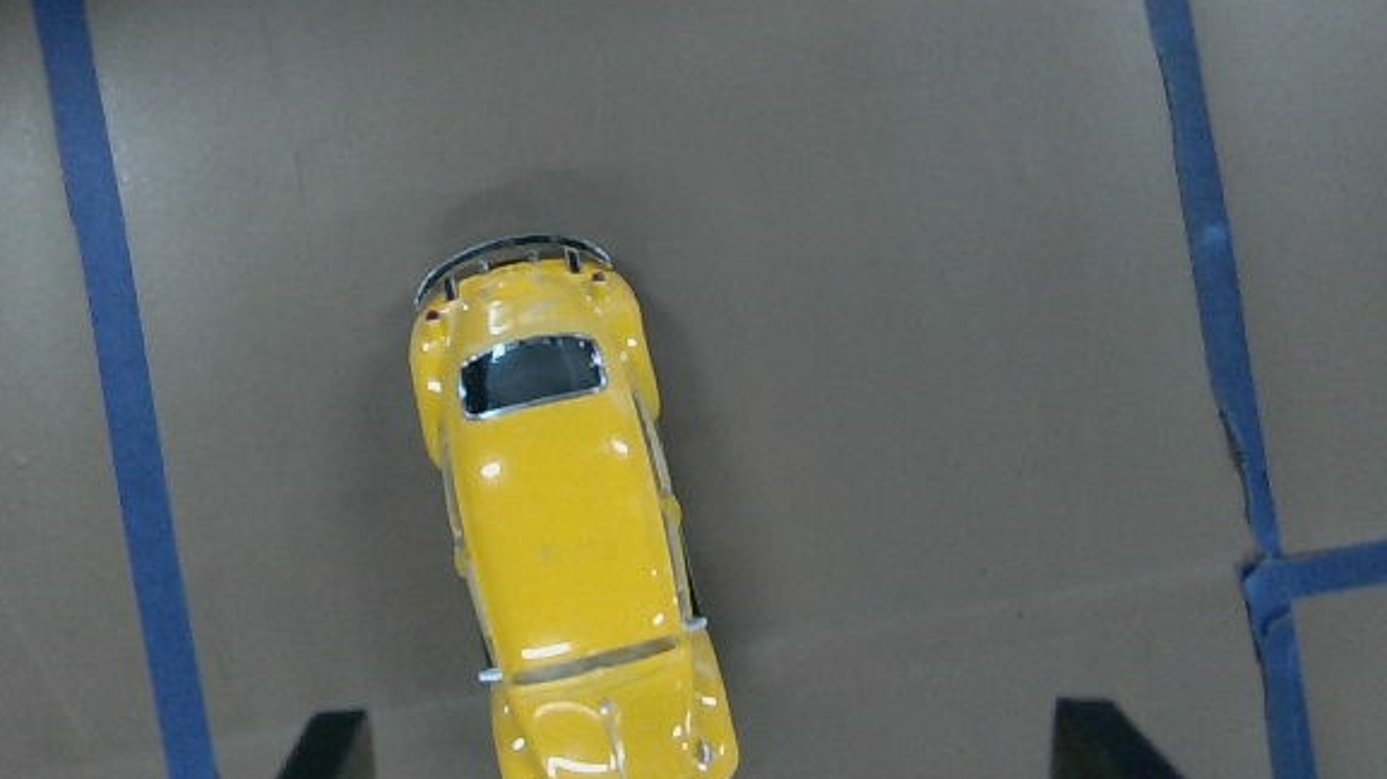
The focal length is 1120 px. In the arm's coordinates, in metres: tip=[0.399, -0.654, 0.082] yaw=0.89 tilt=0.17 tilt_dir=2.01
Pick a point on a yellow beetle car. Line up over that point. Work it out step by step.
Yellow beetle car: pixel (530, 357)
Where the gripper would land: (666, 650)
Offset right in the picture ≈ -0.025 m
Offset up in the picture ≈ 0.055 m
Picture right, in the arm's axes = (cos(yaw), sin(yaw)) = (cos(0.89), sin(0.89)) = (0.629, 0.777)
Picture up, in the arm's axes = (-sin(yaw), cos(yaw)) = (-0.777, 0.629)
Move = offset right × picture right + offset up × picture up = -0.025 × (0.629, 0.777) + 0.055 × (-0.777, 0.629) = (-0.058, 0.015) m
Target = tip + move = (0.399, -0.654) + (-0.058, 0.015) = (0.341, -0.639) m
Length of the move = √((-0.058)² + 0.015²) = 0.060 m
Lined up already (within 0.02 m)? 0.060 ≥ 0.02, so no
